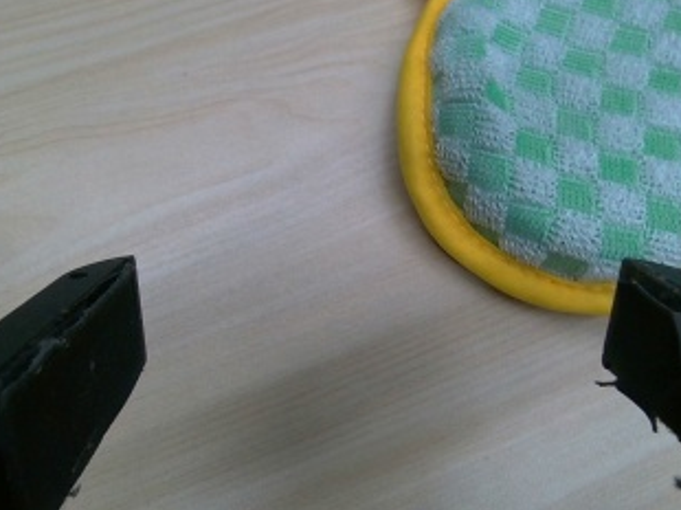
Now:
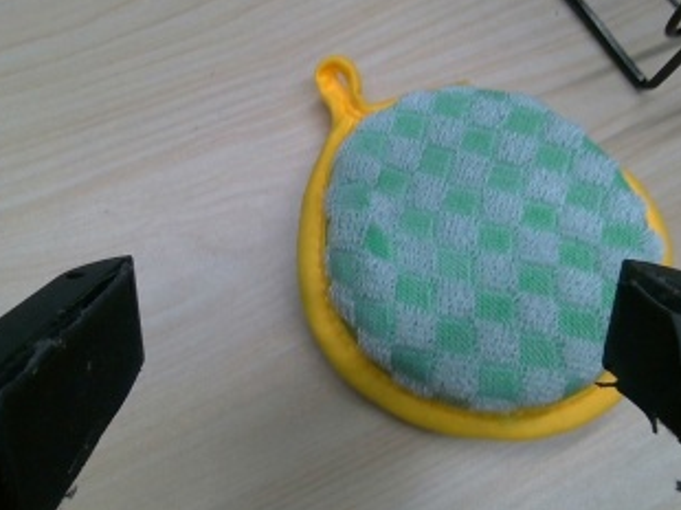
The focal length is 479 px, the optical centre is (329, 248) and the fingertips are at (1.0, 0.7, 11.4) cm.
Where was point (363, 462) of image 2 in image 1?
[458, 335]
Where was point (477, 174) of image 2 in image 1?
[599, 37]
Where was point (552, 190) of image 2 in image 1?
out of view
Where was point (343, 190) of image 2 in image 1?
[458, 40]
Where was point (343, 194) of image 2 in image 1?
[458, 44]
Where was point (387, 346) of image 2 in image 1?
[504, 200]
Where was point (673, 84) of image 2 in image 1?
out of view
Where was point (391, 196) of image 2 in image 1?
[507, 52]
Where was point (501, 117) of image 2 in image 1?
out of view
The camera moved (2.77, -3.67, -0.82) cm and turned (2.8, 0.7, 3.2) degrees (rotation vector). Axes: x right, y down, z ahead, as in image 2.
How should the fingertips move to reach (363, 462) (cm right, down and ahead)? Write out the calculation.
Match in image 1: (458, 335)
Lens distortion: small
With the camera's turn undone = (458, 335) rotated by (-2.8, -0.7, -3.2) degrees = (458, 352)
Parallax in y = 352 − 462 = -110 px
Pixels from centre = 352 − 248 = 104 px
Depth = (focal length × move down − pixels from centre × move ahead) ÷ parallax = (479 × (-3.67) − 104 × (-0.82)) ÷ (-110) = (-1757.93 − (-85.28)) ÷ (-110) = -1672.65 ÷ (-110) = 15.2 cm
Right of the camera = (x − centre x) × depth ÷ focal length = (363 − 329) × 15.2 ÷ 479 = 1.1 cm
Down from the camera = (y − centre y) × depth ÷ focal length = (462 − 248) × 15.2 ÷ 479 = 6.8 cm
Offset = (right, down, depth) − fingertips = (1.1, 6.8, 15.2) − (1.0, 0.7, 11.4) = (0.1, 6.1, 3.8) cm
Is that point where the fingertips would close? no
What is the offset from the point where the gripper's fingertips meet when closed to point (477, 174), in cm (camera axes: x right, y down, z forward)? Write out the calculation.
Match in image 1: (599, 37)
Lens distortion: small
With the camera's turn undone = (599, 37) rotated by (-2.8, -0.7, -3.2) degrees = (575, 52)
Parallax in y = 52 − 174 = -122 px
Pixels from centre = 52 − 248 = -196 px
Depth = (focal length × move down − pixels from centre × move ahead) ÷ parallax = (479 × (-3.67) − (-196) × (-0.82)) ÷ (-122) = (-1757.93 − 160.72) ÷ (-122) = -1918.65 ÷ (-122) = 15.7 cm
Right of the camera = (x − centre x) × depth ÷ focal length = (477 − 329) × 15.7 ÷ 479 = 4.9 cm
Down from the camera = (y − centre y) × depth ÷ focal length = (174 − 248) × 15.7 ÷ 479 = -2.4 cm
Offset = (right, down, depth) − fingertips = (4.9, -2.4, 15.7) − (1.0, 0.7, 11.4) = (3.9, -3.1, 4.3) cm
Is that point where the fingertips would close? no
